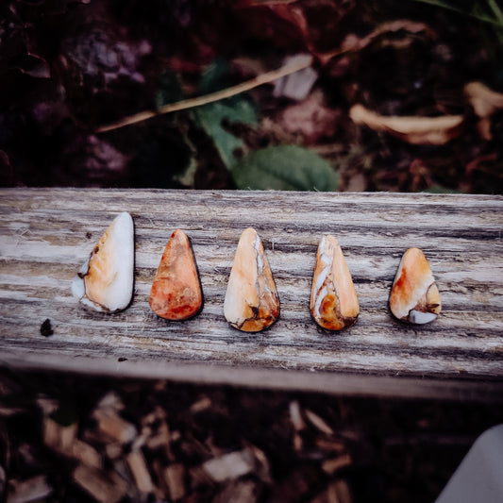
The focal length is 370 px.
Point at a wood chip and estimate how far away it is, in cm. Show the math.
Position in the image: (230, 465)
Endpoints: (206, 472), (254, 459)
Size in pixels = √((254 - 206)² + (472 - 459)²) = 50 px
Real size ≈ 2.1 cm
Depth = focal length · real size / size in pixels = 370 · 2.1 / 50 = 15.5 cm
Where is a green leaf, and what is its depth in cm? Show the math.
Position in the image: (224, 113)
Endpoints: (214, 61), (231, 168)
Size in pixels = √((231 - 214)² + (168 - 61)²) = 108 px
Real size ≈ 4.5 cm
Depth = focal length · real size / size in pixels = 370 · 4.5 / 108 = 15.4 cm
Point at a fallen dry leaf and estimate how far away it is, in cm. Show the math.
Position in the image: (410, 125)
Endpoints: (349, 116), (460, 132)
Size in pixels = √((460 - 349)² + (132 - 116)²) = 112 px
Real size ≈ 4.6 cm
Depth = focal length · real size / size in pixels = 370 · 4.6 / 112 = 15.2 cm
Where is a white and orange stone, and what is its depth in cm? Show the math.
Position in the image: (251, 287)
Endpoints: (249, 227), (252, 331)
Size in pixels = √((252 - 249)² + (331 - 227)²) = 104 px
Real size ≈ 3.1 cm
Depth = focal length · real size / size in pixels = 370 · 3.1 / 104 = 11.0 cm
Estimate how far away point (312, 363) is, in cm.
11.1
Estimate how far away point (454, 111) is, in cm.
14.9
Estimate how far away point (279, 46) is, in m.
0.150
